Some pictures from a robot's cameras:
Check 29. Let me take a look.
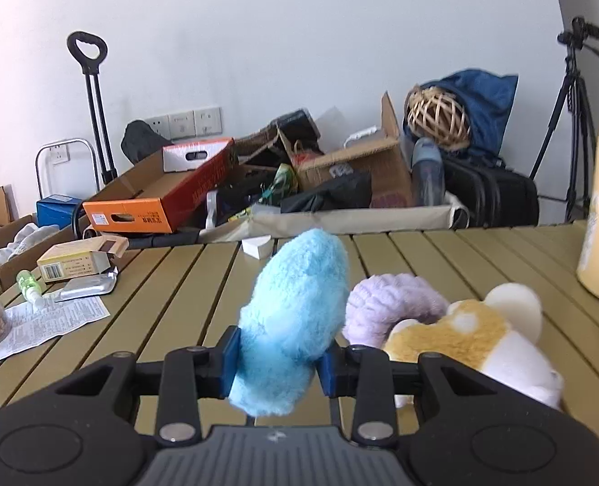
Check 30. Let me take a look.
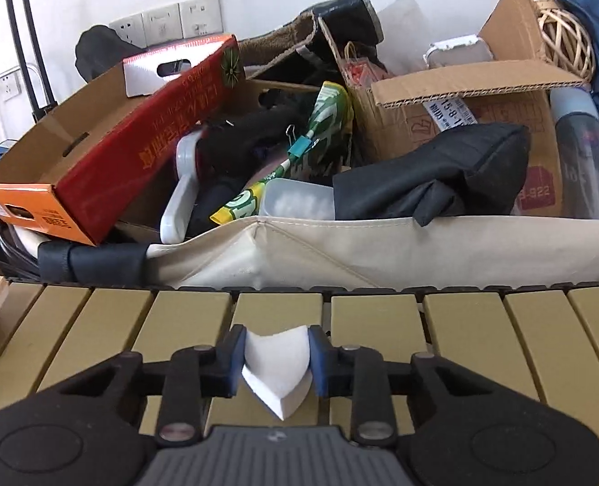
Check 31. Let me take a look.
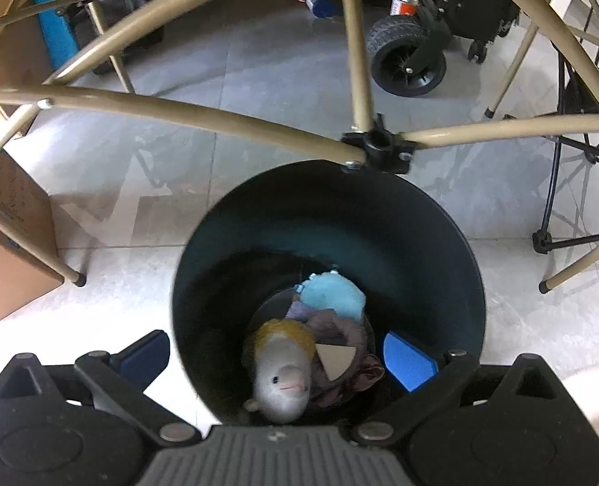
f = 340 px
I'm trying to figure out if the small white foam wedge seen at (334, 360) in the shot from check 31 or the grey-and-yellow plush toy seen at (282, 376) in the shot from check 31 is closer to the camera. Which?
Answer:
the grey-and-yellow plush toy
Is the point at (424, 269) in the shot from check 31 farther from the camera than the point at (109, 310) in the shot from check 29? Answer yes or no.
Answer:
no
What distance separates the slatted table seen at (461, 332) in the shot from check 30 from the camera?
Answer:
17.9 cm
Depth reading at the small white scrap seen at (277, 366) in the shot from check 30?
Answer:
13.2 cm
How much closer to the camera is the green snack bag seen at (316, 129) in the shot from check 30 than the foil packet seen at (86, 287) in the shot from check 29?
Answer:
8.9 cm
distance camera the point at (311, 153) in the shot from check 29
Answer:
86.9 cm
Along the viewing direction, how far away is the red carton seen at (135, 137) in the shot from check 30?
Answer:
27.6 cm
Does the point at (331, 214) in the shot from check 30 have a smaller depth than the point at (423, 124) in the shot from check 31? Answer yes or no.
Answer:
yes
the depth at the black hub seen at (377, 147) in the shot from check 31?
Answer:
20.9 cm
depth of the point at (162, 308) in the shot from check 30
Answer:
21.2 cm
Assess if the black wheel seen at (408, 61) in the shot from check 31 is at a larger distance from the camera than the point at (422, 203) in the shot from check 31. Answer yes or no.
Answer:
yes
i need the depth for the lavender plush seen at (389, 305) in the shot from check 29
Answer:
25.1 cm
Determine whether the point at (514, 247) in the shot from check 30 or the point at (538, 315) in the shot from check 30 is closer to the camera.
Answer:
the point at (538, 315) in the shot from check 30
